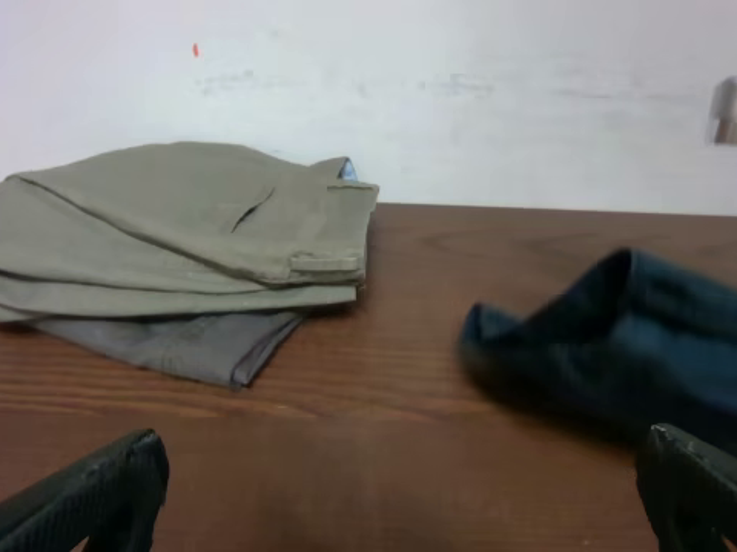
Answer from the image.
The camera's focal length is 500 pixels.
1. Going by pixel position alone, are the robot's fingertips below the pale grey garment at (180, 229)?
yes
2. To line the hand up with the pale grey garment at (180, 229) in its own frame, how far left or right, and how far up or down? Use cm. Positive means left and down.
(+17.3, +6.4)
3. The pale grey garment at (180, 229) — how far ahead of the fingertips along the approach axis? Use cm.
29.0
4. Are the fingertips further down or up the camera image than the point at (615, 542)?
up
